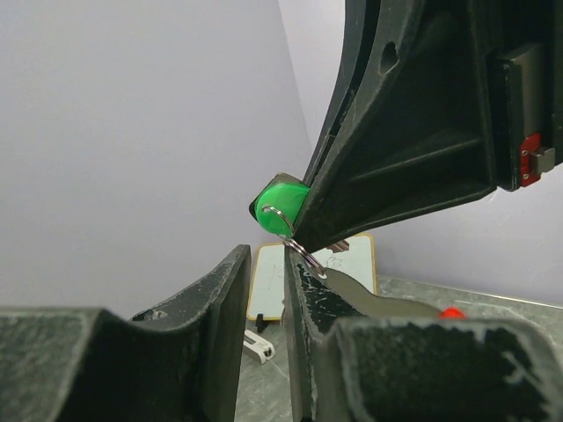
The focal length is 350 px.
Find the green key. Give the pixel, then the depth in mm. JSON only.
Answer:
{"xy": [283, 207], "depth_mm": 139}

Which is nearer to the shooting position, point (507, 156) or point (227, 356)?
point (227, 356)

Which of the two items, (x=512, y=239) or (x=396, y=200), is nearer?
(x=396, y=200)

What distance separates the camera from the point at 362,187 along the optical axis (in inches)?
5.27

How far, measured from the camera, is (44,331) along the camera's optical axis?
0.04 m

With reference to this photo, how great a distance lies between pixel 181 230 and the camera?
2.484ft

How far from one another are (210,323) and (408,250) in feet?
2.84

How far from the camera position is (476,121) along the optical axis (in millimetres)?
116

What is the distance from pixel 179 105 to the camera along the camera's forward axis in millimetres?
733

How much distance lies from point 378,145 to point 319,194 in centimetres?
2.8

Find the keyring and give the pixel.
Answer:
(298, 248)

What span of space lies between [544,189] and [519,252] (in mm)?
140

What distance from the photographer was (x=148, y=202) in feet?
2.31

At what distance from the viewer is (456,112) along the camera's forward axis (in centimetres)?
12.1

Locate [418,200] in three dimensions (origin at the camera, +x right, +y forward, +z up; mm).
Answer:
(55, 138, 5)

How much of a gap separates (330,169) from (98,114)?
63.9 cm

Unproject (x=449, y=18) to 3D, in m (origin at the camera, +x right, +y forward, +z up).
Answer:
(0.050, 0.101, 0.058)

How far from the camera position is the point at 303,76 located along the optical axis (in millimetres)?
921

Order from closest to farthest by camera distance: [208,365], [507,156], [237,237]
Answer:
[208,365] → [507,156] → [237,237]
